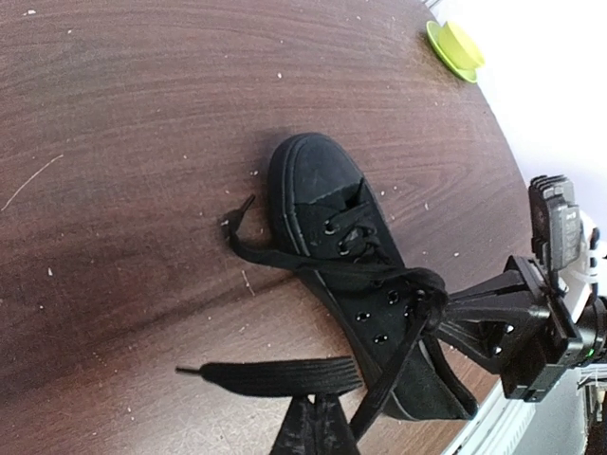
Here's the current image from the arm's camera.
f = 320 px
Input: depth check: pixel (322, 347) beyond pixel (558, 149)?
Output: No
Input: Please report the distance between the lens and pixel (457, 347). Report lengths in m.
Output: Roughly 0.200 m
Input: Between pixel (505, 250) and pixel (475, 340), which is nearer the lens?
Output: Pixel (475, 340)
Input: Depth estimate for pixel (106, 222), please. Report lengths in m.
Output: Roughly 0.171 m
Input: depth of pixel (122, 131)
Report lengths in m.
Output: Roughly 0.189 m
